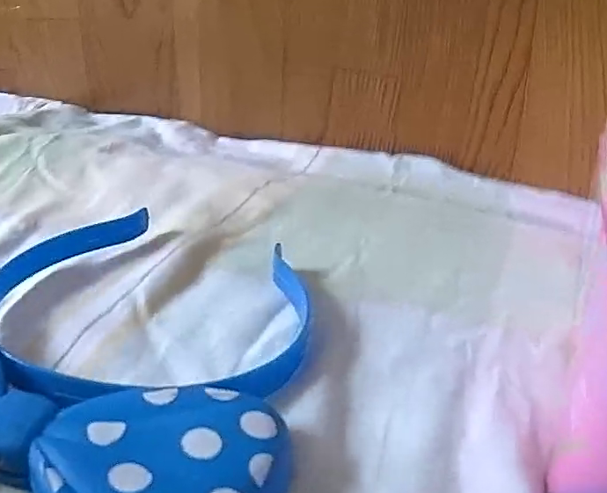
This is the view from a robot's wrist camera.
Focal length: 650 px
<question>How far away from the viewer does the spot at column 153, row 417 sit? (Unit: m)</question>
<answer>0.133 meters</answer>
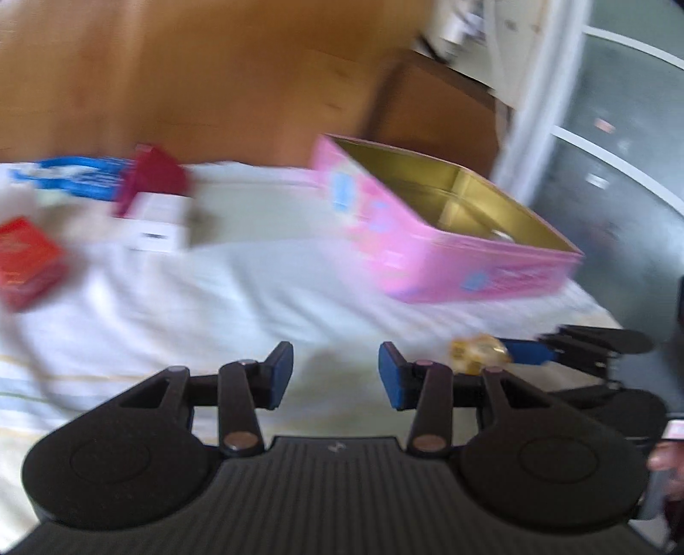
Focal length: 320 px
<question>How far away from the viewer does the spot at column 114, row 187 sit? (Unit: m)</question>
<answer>0.270 meters</answer>
